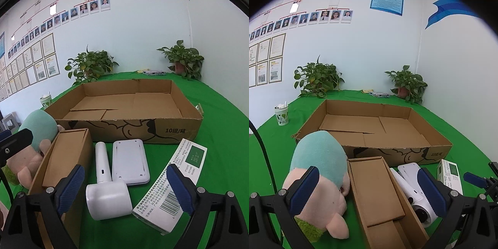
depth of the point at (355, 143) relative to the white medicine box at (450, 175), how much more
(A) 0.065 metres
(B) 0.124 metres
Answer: (B) 0.124 metres
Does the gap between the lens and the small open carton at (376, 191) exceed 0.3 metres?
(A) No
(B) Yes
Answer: (A) No
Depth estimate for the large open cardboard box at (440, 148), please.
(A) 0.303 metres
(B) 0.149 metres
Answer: (A) 0.303 metres
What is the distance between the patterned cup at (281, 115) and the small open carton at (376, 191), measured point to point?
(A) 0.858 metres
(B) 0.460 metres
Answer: (B) 0.460 metres
